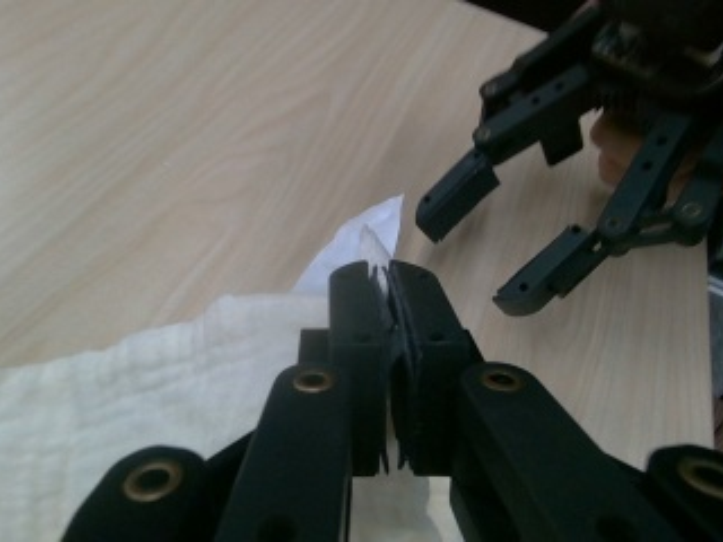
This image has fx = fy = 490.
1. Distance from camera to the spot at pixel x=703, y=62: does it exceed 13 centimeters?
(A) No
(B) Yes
(B)
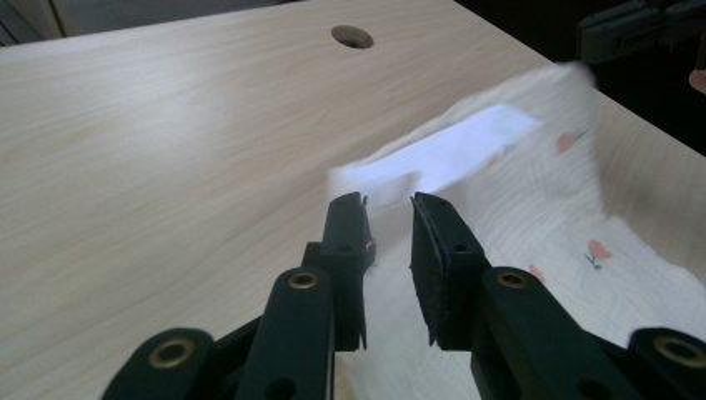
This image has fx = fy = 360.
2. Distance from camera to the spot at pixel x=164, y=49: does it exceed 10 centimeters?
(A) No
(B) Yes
(B)
